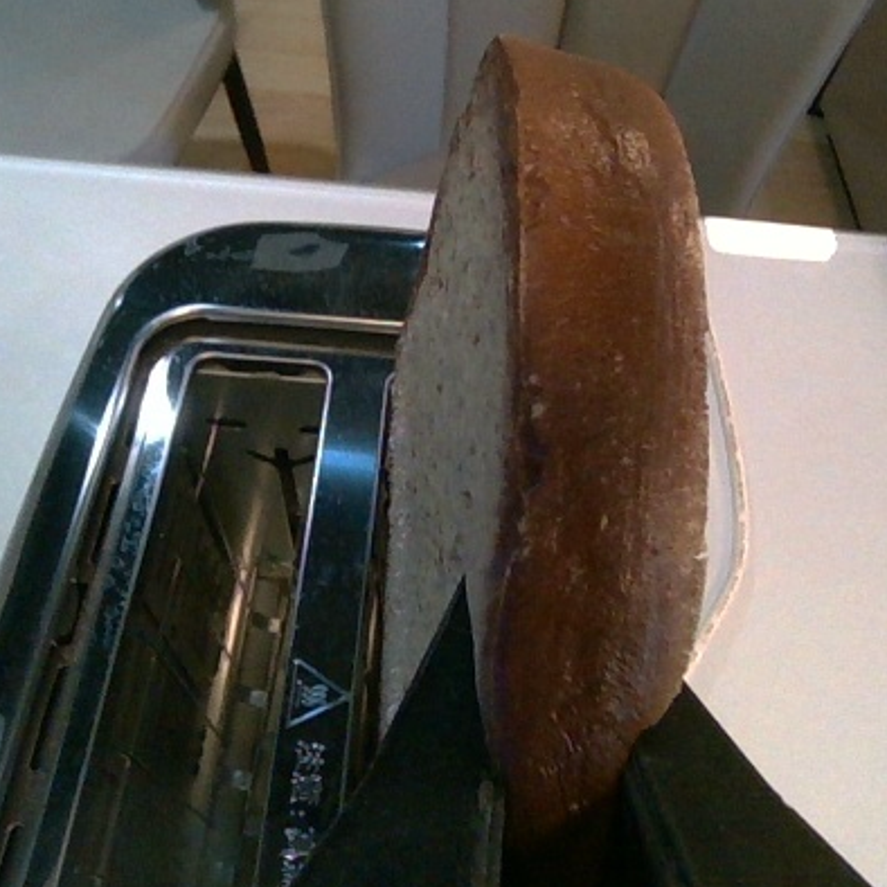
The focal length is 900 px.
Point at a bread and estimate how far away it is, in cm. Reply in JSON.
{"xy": [550, 390], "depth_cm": 7.1}
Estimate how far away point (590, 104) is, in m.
0.085
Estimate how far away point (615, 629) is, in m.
0.069
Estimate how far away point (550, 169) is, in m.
0.079
